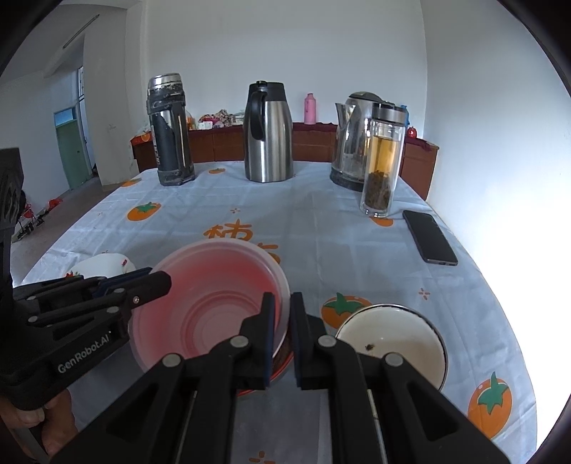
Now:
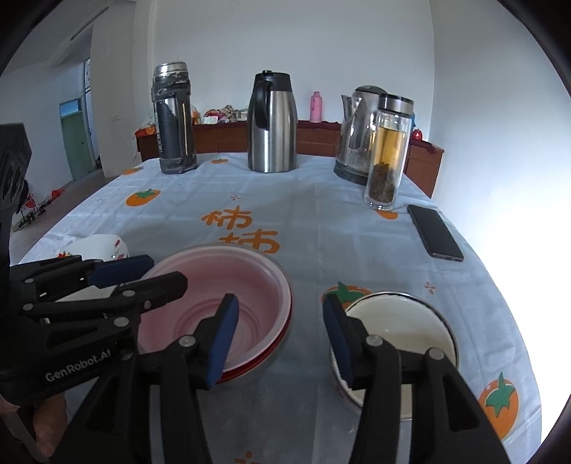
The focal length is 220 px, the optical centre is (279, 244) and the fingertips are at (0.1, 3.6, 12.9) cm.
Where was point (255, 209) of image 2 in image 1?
[255, 222]
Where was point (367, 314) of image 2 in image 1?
[362, 325]
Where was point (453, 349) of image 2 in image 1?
[442, 354]
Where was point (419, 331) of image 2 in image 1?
[411, 339]
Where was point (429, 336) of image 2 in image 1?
[420, 343]
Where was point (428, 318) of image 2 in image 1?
[419, 326]
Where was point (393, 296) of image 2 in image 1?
[386, 308]
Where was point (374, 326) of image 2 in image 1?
[369, 334]
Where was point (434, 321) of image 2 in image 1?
[424, 329]
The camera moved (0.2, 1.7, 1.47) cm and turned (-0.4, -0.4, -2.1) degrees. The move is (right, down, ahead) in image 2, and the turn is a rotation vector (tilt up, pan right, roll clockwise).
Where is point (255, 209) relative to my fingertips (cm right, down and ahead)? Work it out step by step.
Match in image 1: (255, 222)
Lens distortion: small
With the camera's turn undone = (255, 222) rotated by (0.4, 0.4, 2.1) degrees = (257, 220)
Disparity in y = 220 - 209 = 11 px
Pixels from centre = 220 - 244 = -24 px
Depth = (focal length * move down - pixels from centre * move ahead) / disparity = (220 * 1.7 - (-24) * 1.47) / 11 = (374 - (-35.28)) / 11 = 409.28 / 11 = 37.2 cm
Right of the camera = (x - centre x) * depth / focal length = (255 - 279) * 37.2 / 220 = -4.1 cm
Down from the camera = (y - centre y) * depth / focal length = (209 - 244) * 37.2 / 220 = -5.9 cm
Offset = (right, down, depth) - fingertips = (-4.1, -5.9, 37.2) - (0.1, 3.6, 12.9) = (-4.2, -9.5, 24.3) cm
Would closing now pinch that exact spot? no
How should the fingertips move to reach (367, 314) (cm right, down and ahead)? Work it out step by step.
Match in image 1: (362, 325)
Lens distortion: too large to triangulate
Depth by eye: about 16.1 cm
Right of the camera: about 7.1 cm
Down from the camera: about 5.7 cm
Offset = (right, down, depth) - fingertips = (7.1, 5.7, 16.1) - (0.1, 3.6, 12.9) = (7.0, 2.1, 3.2) cm
Would closing now pinch that exact spot? no
